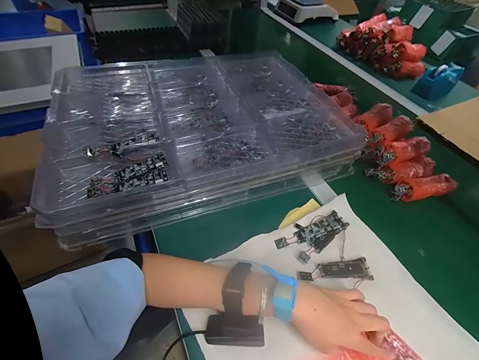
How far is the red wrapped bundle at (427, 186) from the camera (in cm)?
46.6
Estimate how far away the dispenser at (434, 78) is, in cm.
73.9
